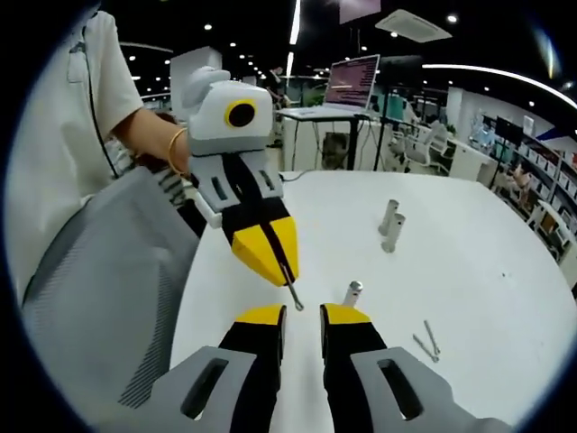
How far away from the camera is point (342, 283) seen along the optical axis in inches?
9.61

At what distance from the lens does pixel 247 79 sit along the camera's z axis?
4.240m

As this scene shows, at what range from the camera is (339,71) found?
649 mm

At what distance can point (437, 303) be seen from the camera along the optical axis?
0.659 feet

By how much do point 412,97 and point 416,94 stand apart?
0.220 meters

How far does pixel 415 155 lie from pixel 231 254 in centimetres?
236.7

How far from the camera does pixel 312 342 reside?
0.178 meters

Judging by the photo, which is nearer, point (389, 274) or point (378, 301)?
point (378, 301)

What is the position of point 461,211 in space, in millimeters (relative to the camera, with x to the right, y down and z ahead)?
(478, -27, 407)

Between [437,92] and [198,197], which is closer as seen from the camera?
[198,197]

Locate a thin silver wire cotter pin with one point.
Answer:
(290,286)

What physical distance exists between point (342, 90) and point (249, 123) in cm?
72.3

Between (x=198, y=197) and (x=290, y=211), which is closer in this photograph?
(x=198, y=197)

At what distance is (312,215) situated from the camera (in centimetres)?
37.5

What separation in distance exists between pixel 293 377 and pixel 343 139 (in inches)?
103.77

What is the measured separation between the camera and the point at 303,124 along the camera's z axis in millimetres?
1762

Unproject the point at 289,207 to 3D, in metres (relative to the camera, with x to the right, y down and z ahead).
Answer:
(-0.016, -0.026, 0.395)

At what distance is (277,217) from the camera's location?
146 millimetres
